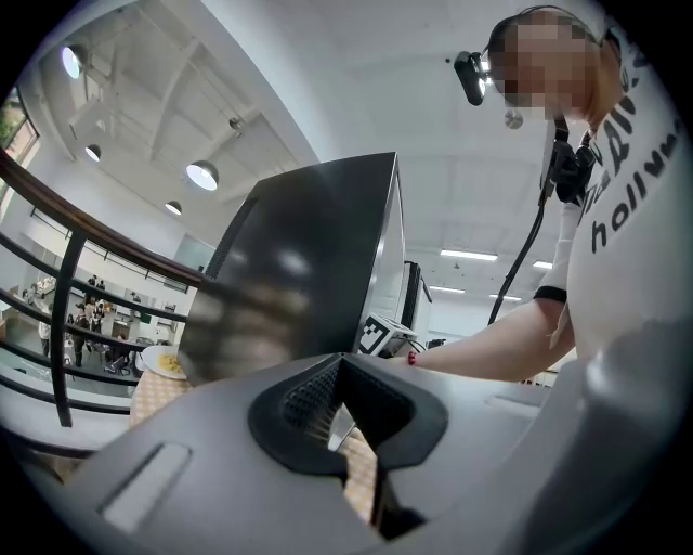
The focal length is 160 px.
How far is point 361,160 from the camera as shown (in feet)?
0.772

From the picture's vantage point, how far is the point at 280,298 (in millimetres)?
178

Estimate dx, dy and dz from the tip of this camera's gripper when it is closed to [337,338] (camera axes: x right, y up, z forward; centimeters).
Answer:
(-1.5, -0.3, 3.2)

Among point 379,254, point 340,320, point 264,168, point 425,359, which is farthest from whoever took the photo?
point 264,168

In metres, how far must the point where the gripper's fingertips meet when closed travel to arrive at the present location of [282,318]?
0.097

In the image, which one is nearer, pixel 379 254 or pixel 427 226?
pixel 379 254

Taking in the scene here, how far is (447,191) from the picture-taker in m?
2.621

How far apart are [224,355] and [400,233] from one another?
1.332ft

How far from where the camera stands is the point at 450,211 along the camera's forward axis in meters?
3.002

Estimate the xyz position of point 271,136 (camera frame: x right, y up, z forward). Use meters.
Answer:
(-1.185, 2.273, 2.012)

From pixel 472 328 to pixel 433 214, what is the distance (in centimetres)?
423.6

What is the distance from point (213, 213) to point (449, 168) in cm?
475.9

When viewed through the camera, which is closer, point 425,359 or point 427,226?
point 425,359

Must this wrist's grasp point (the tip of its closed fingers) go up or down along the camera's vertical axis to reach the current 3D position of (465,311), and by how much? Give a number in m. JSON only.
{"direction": "down", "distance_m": 1.189}

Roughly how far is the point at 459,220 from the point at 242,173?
4.712 metres

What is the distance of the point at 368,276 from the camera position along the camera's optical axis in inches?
6.11

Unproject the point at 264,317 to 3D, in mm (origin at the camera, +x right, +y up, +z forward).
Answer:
(-93, -47, 177)

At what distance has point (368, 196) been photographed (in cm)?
19.6

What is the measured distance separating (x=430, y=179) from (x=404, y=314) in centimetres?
313.0

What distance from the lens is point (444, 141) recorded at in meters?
1.839

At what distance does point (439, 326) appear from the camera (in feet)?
16.997

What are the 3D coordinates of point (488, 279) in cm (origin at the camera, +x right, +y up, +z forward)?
(468.2, -7.7, 429.7)

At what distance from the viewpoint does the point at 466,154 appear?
6.166 ft

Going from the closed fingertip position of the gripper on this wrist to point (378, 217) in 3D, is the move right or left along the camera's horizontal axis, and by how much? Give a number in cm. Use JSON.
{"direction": "right", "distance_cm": 3.0}

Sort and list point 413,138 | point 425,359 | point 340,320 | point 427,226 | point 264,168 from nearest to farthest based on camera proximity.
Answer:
point 340,320
point 425,359
point 413,138
point 264,168
point 427,226

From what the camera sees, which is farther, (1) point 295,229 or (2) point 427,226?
(2) point 427,226

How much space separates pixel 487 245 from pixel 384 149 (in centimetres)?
346.6
